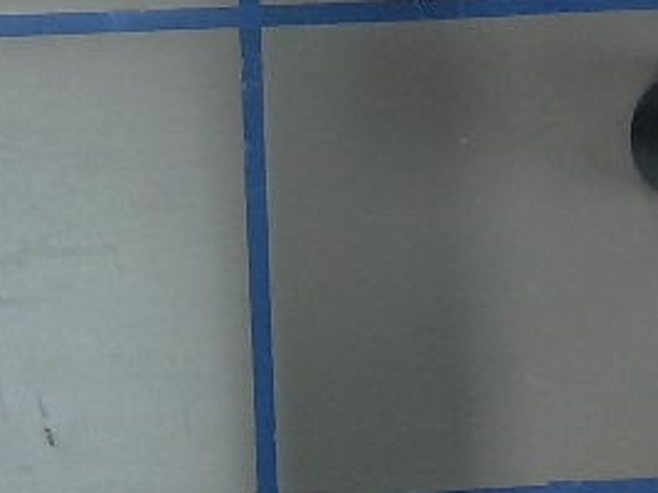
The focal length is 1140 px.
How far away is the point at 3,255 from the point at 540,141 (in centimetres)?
25.8

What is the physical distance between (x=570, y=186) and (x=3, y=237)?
26.8cm

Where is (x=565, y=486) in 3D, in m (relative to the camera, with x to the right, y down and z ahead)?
(0.115, 0.117, 0.577)

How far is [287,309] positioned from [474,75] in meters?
0.141

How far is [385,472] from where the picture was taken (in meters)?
0.564

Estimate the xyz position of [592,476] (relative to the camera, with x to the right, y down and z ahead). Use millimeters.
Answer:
(128, 112, 578)

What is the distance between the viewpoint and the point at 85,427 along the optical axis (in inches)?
21.30

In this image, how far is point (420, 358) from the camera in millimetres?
556

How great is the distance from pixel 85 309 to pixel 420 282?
0.522 ft

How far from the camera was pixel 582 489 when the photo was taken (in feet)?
1.898

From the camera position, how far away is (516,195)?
0.548 m

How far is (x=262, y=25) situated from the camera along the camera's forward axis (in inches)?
20.42

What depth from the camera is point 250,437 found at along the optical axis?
0.552 meters

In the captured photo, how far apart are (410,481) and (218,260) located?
0.144 m

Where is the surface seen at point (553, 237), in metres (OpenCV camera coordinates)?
(0.107, -0.005, 0.554)

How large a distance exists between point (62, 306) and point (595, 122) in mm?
266

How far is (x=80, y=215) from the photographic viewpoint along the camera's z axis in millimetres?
523

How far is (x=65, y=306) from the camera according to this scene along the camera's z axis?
530mm
